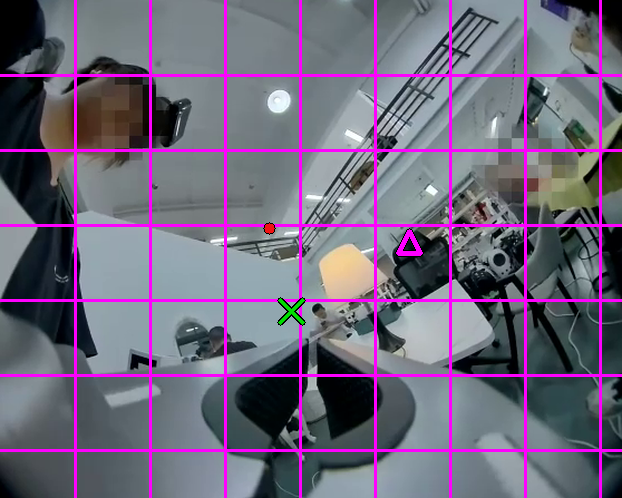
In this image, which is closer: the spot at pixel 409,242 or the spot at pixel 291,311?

spot at pixel 409,242

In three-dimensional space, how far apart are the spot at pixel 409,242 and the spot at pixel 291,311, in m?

1.87

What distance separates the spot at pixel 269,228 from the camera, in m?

7.16

